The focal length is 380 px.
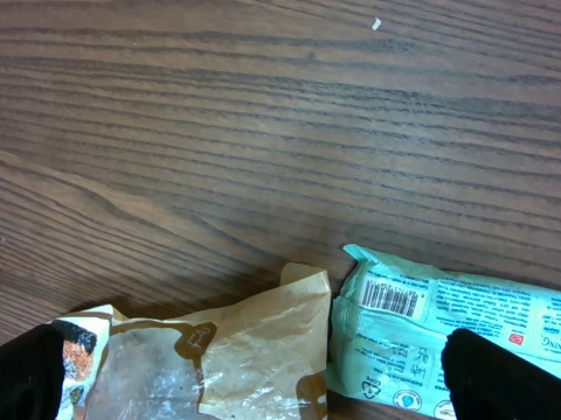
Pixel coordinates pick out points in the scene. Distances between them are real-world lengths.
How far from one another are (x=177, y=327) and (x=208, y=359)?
25 millimetres

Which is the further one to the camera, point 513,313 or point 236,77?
point 236,77

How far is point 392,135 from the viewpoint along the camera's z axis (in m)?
0.202

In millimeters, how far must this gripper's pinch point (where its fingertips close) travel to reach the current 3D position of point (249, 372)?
83

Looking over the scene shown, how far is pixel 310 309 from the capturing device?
16.9 cm

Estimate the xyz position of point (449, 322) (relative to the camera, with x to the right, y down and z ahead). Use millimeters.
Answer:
(79, 53, 180)

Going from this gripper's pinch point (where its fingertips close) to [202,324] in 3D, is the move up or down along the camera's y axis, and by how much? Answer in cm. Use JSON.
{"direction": "down", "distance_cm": 2.1}

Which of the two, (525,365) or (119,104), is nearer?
(525,365)

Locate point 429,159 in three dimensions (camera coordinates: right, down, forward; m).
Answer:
(0.078, -0.027, 0.201)

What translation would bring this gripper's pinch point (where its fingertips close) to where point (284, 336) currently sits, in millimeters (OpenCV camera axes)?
(6, 21, 71)

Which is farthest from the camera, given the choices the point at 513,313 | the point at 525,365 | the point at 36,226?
the point at 36,226

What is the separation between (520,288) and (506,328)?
1.9 centimetres

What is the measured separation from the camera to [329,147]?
206mm

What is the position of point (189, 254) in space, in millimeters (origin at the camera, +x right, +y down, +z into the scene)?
(-53, 26, 219)

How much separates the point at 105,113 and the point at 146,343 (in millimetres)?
133

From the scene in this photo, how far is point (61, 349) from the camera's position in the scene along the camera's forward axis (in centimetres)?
9.4

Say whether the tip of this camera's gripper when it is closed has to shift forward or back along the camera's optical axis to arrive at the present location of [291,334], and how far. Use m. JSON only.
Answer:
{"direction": "forward", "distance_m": 0.071}

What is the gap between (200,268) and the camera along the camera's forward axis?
219 millimetres

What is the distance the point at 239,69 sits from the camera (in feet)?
0.681

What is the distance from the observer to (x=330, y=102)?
0.204 meters

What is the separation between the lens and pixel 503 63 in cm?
19.4

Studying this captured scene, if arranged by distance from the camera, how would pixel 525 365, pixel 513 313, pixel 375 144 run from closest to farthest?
pixel 525 365, pixel 513 313, pixel 375 144

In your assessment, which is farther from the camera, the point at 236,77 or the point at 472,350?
the point at 236,77

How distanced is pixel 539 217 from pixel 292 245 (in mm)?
127

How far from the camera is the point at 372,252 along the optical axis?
188 millimetres

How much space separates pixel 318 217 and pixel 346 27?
0.102 m

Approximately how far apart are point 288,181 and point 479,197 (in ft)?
0.327
